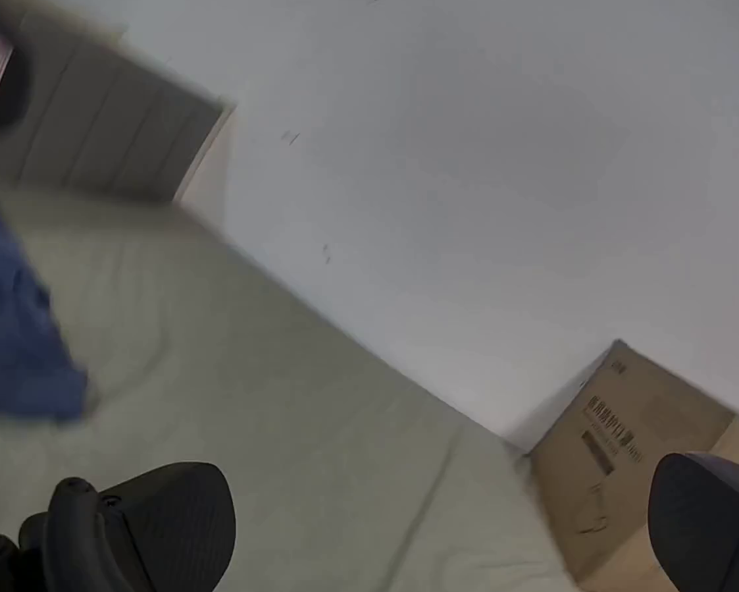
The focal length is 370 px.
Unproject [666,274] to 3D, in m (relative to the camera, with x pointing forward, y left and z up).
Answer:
(0.950, -0.954, 0.067)

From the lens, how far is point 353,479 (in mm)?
582

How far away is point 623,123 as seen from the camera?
2.992ft

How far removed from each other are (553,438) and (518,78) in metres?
1.15

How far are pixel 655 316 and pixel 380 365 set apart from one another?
35.92 inches

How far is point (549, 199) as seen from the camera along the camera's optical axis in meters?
1.01

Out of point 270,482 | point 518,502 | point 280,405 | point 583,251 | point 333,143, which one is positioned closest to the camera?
point 270,482

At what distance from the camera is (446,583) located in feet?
1.47

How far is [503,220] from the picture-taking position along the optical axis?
3.430 ft

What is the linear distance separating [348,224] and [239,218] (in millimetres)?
385

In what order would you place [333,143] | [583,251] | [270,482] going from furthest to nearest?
[333,143] → [583,251] → [270,482]

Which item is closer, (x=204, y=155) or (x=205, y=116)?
(x=205, y=116)

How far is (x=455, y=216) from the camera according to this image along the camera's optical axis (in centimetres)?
107.4

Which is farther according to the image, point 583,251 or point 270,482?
point 583,251

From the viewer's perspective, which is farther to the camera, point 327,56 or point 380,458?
point 327,56

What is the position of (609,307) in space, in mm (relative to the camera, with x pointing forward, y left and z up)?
(1011, -748, -40)

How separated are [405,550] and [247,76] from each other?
4.594ft

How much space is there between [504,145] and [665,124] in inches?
23.08

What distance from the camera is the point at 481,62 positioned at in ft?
3.22

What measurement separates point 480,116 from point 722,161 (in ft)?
2.97

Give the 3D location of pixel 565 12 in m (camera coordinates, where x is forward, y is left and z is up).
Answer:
(0.887, -0.608, 0.954)

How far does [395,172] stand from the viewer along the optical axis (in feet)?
3.58

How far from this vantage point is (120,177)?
0.89m
